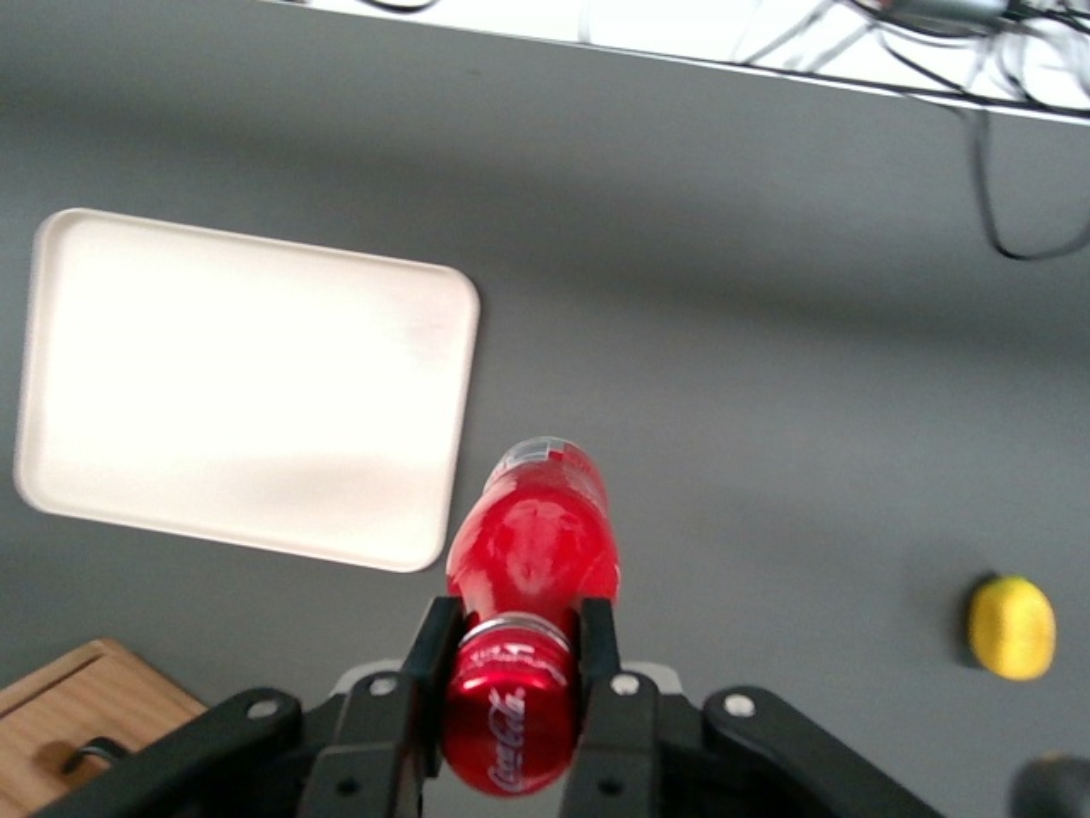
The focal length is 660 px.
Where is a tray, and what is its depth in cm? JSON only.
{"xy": [239, 385], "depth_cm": 56.8}
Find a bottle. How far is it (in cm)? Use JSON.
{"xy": [527, 581], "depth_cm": 15.0}
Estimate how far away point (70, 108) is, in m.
0.552
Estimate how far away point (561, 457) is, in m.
0.220
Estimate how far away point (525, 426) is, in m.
0.569
